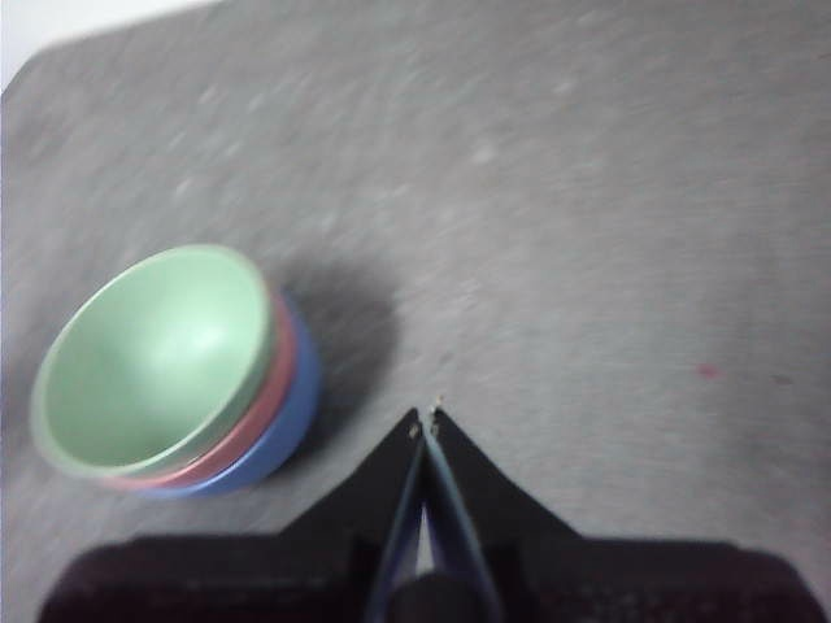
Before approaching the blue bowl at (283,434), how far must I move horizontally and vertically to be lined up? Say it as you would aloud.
Eight centimetres left; eleven centimetres down

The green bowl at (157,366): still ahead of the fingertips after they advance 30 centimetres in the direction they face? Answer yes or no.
No

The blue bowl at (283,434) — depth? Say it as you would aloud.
Thirty-three centimetres

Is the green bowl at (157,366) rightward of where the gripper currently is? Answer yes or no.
No

